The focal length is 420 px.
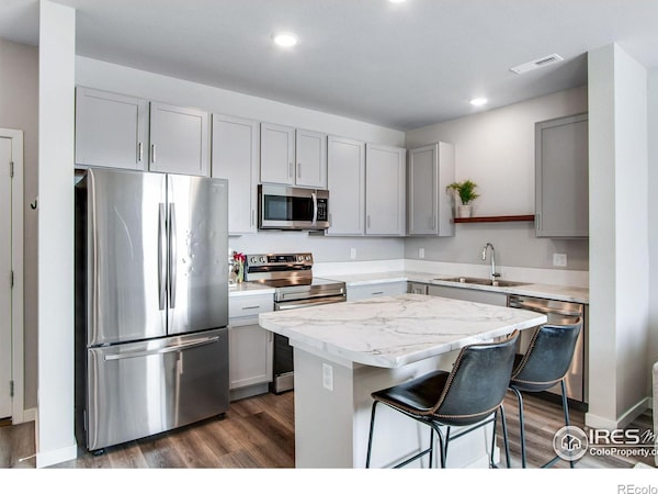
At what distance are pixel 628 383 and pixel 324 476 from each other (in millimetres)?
3183

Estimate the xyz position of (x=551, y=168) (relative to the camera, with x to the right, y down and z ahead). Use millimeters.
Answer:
(1820, -643, 3401)

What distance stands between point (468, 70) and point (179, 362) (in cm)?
298

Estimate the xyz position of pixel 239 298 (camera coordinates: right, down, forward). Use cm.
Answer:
(-69, 39, 323)

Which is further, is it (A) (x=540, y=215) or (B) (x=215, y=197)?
(A) (x=540, y=215)

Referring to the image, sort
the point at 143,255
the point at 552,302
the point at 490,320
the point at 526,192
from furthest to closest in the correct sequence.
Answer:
the point at 526,192 → the point at 552,302 → the point at 143,255 → the point at 490,320

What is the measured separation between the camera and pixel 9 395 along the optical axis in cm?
293

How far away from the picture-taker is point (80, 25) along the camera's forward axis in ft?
8.60

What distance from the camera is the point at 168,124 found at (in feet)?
10.3

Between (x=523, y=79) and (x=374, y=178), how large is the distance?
165 centimetres

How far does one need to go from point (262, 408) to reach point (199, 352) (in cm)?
69

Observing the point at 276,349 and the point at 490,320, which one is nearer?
the point at 490,320

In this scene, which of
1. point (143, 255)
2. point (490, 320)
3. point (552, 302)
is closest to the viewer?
point (490, 320)

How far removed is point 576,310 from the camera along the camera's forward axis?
9.75 ft

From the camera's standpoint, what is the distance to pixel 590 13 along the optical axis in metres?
2.37

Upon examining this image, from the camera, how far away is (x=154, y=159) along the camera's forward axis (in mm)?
3093

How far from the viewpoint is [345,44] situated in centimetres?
282

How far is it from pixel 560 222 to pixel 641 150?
73 cm

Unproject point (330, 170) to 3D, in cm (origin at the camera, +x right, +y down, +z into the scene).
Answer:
(2, -75, 411)

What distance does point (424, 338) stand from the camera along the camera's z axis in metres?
1.66

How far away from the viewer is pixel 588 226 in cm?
314

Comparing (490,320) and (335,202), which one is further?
(335,202)

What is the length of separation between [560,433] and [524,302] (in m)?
0.97
